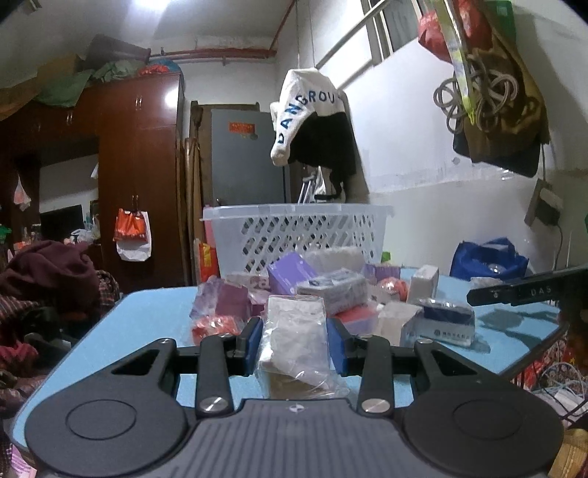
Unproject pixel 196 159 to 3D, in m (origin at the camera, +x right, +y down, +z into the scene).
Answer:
(-1.011, -1.057, 2.589)

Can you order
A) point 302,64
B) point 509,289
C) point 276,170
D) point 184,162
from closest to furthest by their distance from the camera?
point 509,289 < point 302,64 < point 184,162 < point 276,170

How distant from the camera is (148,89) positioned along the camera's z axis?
6.338 ft

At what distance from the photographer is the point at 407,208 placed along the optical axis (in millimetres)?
1103

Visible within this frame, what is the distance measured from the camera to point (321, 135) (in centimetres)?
135.9

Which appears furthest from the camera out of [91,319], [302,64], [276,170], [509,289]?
[276,170]

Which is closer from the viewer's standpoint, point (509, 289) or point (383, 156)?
point (509, 289)

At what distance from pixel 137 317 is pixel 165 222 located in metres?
2.15

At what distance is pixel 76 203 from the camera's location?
2.25m

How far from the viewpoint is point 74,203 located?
2.24 m

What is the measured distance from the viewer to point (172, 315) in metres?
0.32

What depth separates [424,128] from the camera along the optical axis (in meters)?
0.92

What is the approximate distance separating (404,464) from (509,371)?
19.6 cm

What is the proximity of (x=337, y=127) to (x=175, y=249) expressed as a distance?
167.6 cm

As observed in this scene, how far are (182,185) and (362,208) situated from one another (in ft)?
8.05

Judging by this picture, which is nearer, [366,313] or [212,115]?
[366,313]

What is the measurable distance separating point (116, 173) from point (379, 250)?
8.084 feet

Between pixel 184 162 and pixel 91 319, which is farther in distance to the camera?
pixel 184 162

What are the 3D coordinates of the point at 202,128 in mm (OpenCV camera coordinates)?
(-990, -1426, 2597)

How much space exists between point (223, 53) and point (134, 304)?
10.736ft

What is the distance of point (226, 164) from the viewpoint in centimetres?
260.5

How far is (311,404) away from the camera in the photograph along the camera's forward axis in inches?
2.42

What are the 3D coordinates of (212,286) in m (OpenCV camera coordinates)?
(-0.078, 0.024, 0.255)
